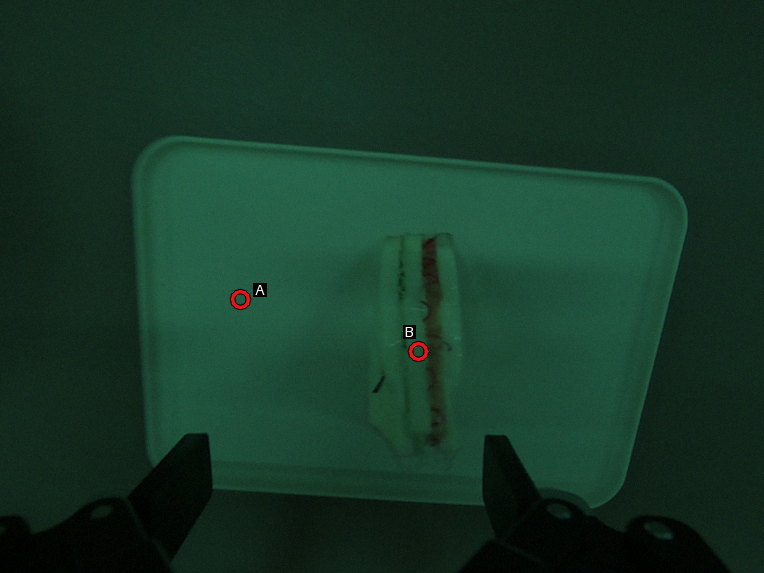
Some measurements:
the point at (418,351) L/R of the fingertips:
right
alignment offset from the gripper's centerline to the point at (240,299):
left 91 millimetres; up 18 millimetres
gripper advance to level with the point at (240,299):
177 millimetres
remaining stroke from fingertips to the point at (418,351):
106 millimetres
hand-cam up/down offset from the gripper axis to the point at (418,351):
up 1 millimetre
